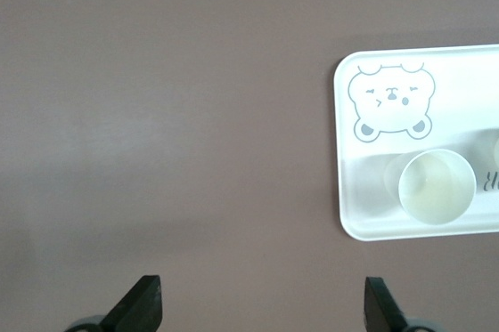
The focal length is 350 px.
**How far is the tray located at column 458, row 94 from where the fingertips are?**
0.355 metres

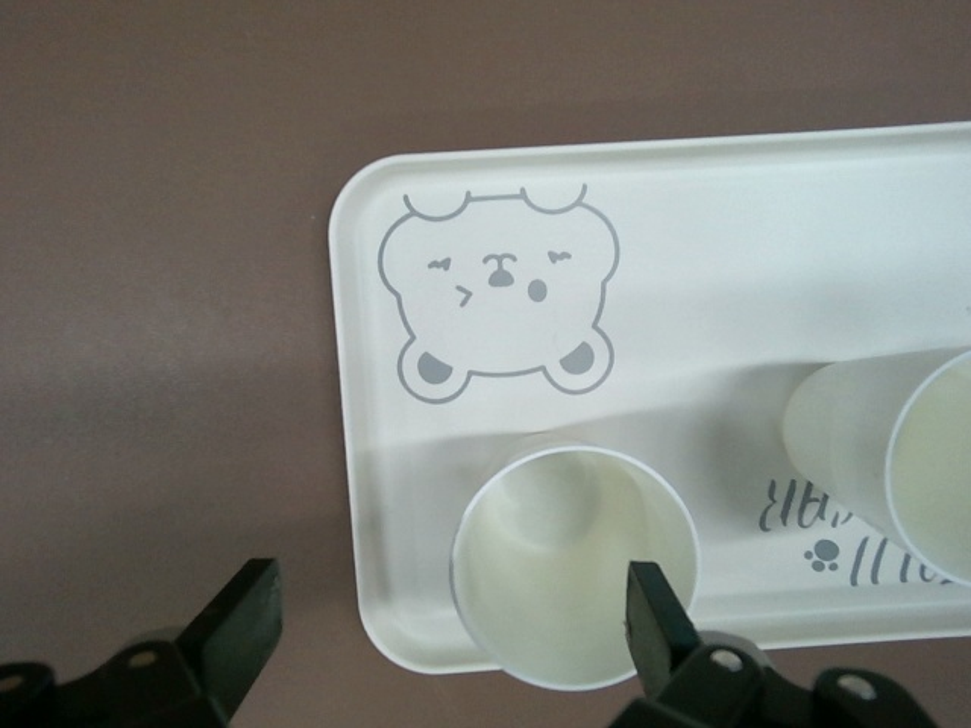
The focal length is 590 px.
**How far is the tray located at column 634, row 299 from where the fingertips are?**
0.150 metres

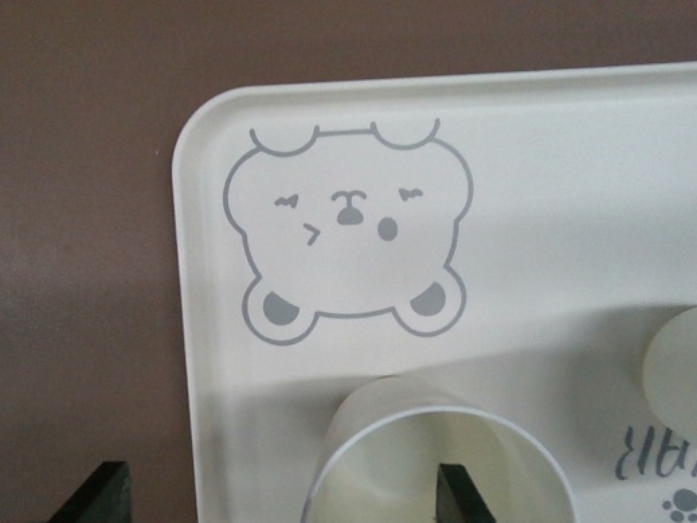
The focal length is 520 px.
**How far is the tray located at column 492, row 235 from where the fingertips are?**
0.132 metres

